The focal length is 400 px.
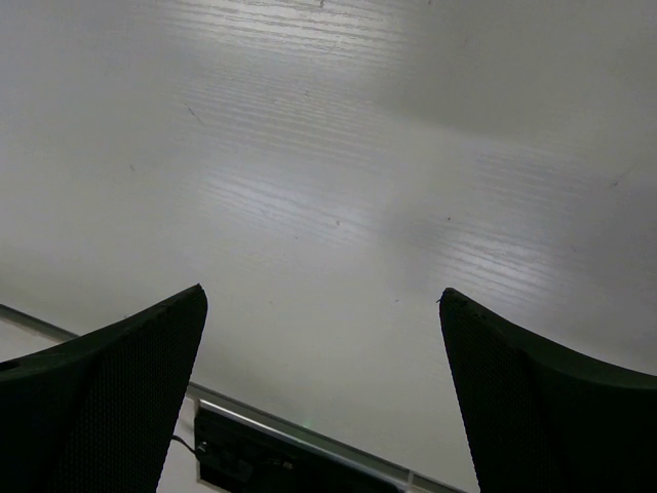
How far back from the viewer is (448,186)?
0.739 ft

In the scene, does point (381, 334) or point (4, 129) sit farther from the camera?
point (4, 129)

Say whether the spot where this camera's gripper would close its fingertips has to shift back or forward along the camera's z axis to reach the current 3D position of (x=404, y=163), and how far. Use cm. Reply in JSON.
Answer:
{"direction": "forward", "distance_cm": 7.9}

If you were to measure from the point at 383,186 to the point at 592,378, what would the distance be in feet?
0.587

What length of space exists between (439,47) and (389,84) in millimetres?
30

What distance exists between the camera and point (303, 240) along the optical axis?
0.270 m

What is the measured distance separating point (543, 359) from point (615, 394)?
27 millimetres

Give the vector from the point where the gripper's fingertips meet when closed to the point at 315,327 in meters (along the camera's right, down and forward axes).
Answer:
(-0.010, 0.043, 0.149)

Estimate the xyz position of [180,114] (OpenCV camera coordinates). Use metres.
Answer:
(-0.103, -0.084, 0.261)

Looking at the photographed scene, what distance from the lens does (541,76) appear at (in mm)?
190

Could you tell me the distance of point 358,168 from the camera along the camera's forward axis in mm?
238

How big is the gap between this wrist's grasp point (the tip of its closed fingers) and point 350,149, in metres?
0.113

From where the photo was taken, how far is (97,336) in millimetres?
97

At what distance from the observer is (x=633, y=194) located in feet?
0.648

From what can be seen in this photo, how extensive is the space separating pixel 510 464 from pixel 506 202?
6.23 inches

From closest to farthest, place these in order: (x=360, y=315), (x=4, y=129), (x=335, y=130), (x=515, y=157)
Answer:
(x=515, y=157) → (x=335, y=130) → (x=360, y=315) → (x=4, y=129)

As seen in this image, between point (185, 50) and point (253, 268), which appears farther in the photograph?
point (253, 268)

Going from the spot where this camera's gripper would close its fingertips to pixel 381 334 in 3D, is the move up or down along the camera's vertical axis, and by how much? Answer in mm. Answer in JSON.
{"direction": "down", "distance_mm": 44}

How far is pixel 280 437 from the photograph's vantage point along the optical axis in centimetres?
35.2

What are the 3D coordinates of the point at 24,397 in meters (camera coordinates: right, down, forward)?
(-0.050, 0.025, 0.064)

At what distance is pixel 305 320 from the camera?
29.9 cm

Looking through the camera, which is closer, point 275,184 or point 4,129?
point 275,184

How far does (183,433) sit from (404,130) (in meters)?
0.371

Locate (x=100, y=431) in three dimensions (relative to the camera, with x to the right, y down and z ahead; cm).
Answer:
(-5.0, 4.0, 8.4)

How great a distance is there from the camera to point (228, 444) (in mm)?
378

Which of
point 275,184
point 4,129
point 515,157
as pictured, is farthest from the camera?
point 4,129

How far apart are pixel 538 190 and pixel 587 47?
68 millimetres
